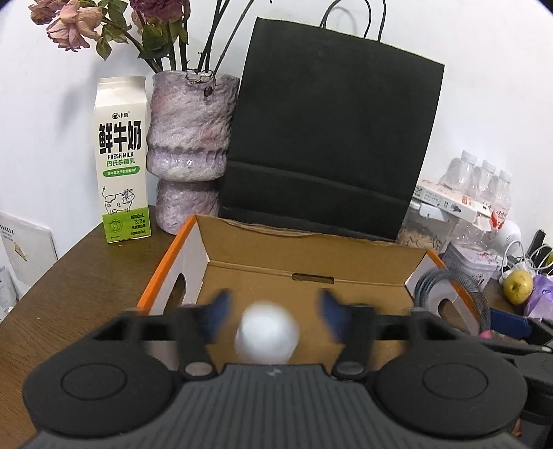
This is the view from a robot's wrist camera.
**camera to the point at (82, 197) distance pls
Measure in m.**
Somewhere near 0.494 meters.

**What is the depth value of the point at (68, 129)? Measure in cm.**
That's 41.6 centimeters.

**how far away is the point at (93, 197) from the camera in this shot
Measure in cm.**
The point at (93, 197) sits about 49.1 centimeters away.

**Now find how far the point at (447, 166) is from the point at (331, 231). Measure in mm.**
It comes to 290 millimeters.

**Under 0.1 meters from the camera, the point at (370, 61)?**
No.

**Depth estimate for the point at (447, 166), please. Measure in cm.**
Roughly 41.2 centimeters from the viewpoint.

